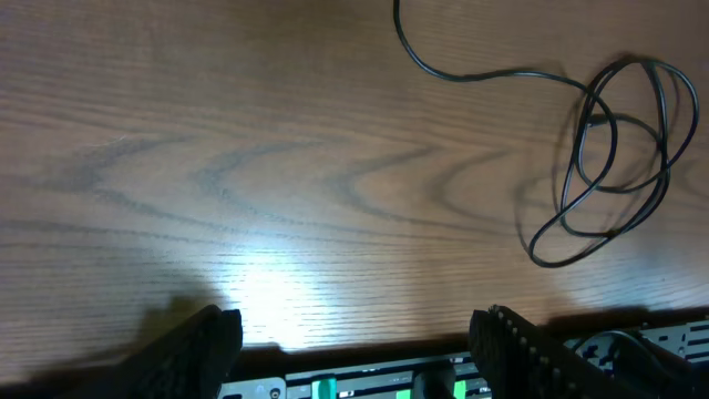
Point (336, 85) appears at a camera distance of 0.310 m.
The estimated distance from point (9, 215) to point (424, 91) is 0.344 m.
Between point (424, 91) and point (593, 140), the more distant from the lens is point (593, 140).
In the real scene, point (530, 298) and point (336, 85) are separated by 0.318 m, point to point.
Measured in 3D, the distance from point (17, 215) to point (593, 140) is 0.535 m.
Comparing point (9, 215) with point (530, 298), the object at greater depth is point (530, 298).
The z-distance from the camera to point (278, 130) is 0.303 m.
